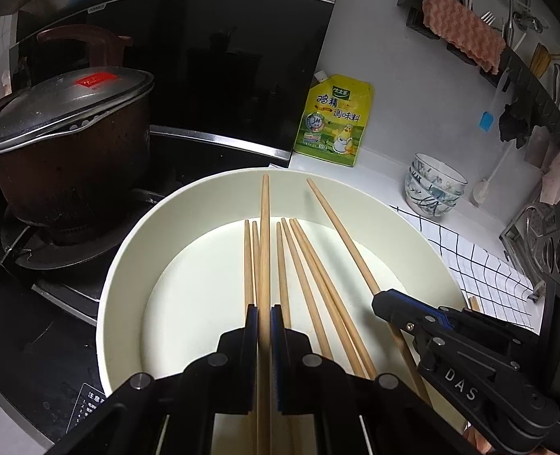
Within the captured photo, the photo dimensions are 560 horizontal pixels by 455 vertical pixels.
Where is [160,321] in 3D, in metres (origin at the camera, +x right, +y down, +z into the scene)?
(-0.089, 0.069, 0.161)

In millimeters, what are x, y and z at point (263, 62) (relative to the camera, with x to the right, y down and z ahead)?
(-22, -266, 333)

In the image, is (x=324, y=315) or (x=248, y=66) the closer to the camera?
(x=324, y=315)

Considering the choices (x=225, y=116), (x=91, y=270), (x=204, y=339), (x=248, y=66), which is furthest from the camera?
(x=225, y=116)

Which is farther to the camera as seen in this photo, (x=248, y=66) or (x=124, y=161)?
(x=248, y=66)

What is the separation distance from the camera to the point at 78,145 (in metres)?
0.12

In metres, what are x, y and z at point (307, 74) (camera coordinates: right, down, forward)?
(0.047, -0.244, 0.339)

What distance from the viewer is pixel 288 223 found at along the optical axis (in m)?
0.27

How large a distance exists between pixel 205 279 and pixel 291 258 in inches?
3.31

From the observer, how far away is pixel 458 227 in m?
0.46

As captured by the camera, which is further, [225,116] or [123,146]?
[225,116]

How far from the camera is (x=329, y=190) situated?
25.7 cm

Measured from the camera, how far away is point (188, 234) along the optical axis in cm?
21.2

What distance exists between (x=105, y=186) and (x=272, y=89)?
0.30 m

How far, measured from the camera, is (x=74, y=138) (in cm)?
11.8

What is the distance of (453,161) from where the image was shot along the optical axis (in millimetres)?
452

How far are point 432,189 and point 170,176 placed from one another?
403mm

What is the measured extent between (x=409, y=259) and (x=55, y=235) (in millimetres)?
356

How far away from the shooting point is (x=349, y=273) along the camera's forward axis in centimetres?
24.3

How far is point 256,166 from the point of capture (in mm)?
398

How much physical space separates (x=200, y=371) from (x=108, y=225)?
0.19 metres

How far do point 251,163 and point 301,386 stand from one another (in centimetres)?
37.3

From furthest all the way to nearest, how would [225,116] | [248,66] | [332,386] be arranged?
[225,116], [248,66], [332,386]
